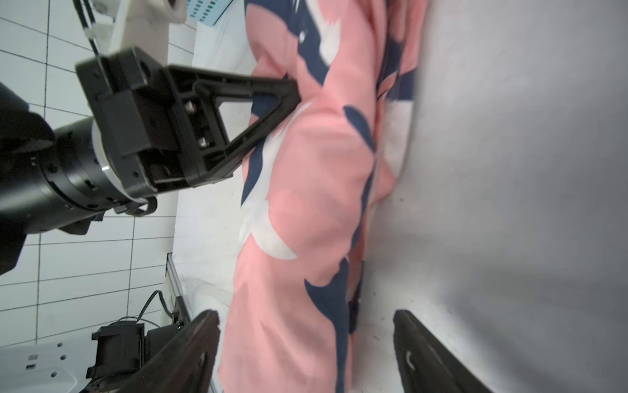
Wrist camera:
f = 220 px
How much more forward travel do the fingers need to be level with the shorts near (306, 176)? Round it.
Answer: 0.03 meters.
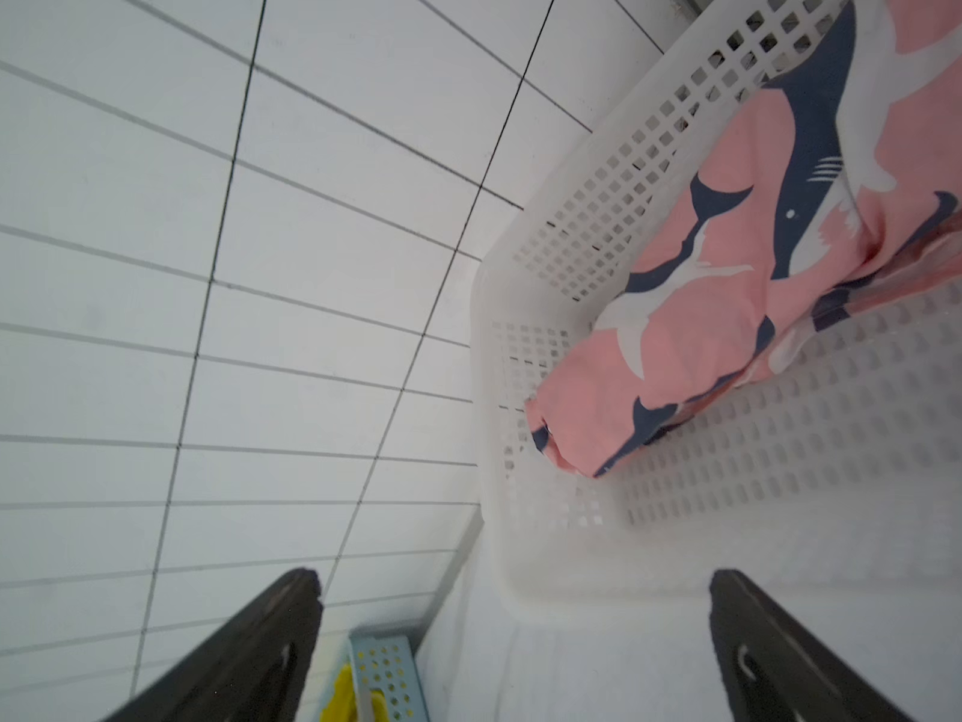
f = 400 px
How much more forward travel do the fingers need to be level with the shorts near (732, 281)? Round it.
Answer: 0.16 meters.
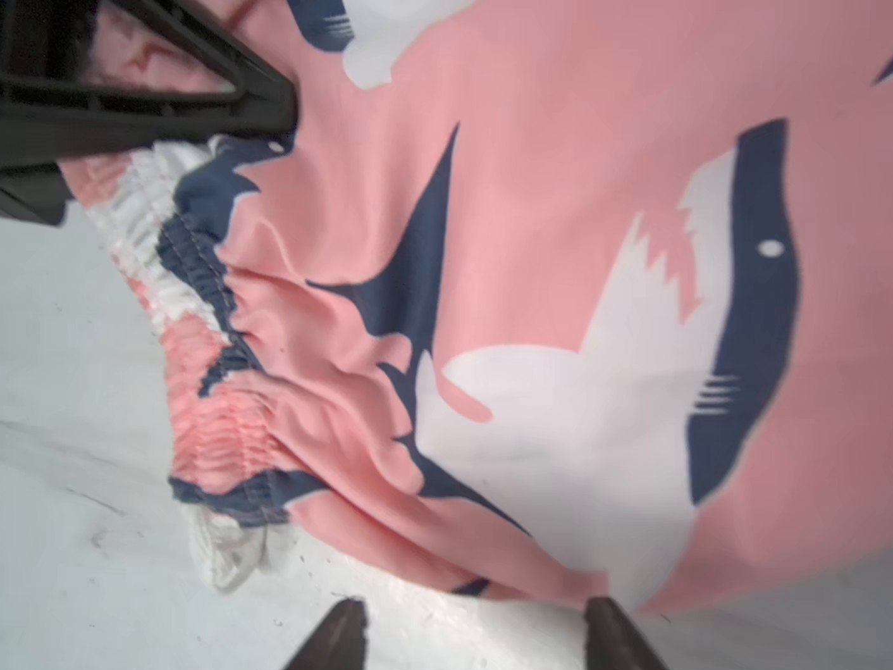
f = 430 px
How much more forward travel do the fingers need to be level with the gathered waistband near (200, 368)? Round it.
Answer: 0.06 meters.
